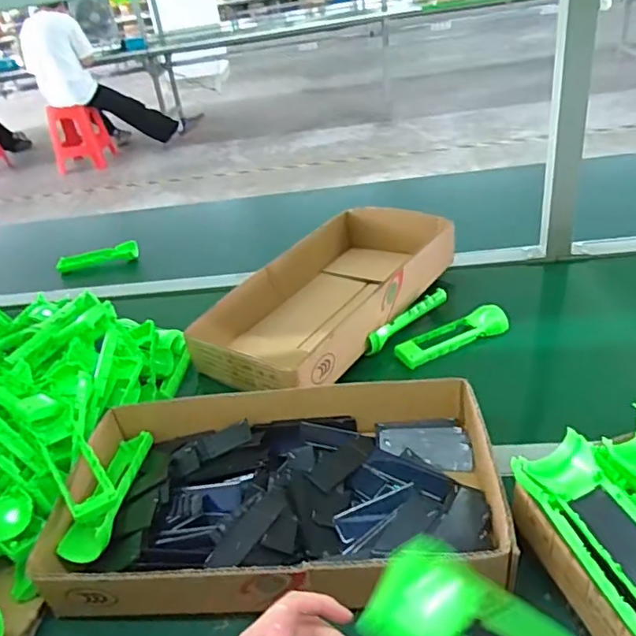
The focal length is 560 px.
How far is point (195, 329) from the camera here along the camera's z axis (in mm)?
798

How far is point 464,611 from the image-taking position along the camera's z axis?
321 millimetres

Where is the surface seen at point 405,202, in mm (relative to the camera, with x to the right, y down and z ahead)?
(328, -436, 2150)

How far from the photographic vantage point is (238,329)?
0.870 m

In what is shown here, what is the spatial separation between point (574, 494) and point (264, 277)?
0.569 metres

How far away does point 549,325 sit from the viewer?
1022 millimetres

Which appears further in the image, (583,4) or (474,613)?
(583,4)

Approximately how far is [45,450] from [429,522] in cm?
39.8

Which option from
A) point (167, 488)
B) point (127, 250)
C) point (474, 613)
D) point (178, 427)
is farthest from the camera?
point (127, 250)

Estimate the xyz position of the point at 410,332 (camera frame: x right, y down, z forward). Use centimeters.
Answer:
(13.5, 2.1, 84.0)

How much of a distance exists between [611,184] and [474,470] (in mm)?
949

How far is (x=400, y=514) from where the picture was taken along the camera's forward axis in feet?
1.764

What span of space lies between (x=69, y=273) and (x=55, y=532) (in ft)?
2.473

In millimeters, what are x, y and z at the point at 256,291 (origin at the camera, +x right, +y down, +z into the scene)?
(-99, -42, 889)

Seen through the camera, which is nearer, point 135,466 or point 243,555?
point 243,555

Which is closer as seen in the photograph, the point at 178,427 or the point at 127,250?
the point at 178,427

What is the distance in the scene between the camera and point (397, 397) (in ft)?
2.133

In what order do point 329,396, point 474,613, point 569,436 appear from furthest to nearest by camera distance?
point 329,396 > point 569,436 > point 474,613

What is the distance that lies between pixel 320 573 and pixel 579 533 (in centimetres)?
20.0

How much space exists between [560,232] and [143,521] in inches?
30.52

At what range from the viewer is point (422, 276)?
867 mm

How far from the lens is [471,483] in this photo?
1.924ft

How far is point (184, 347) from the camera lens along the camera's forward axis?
0.836 meters
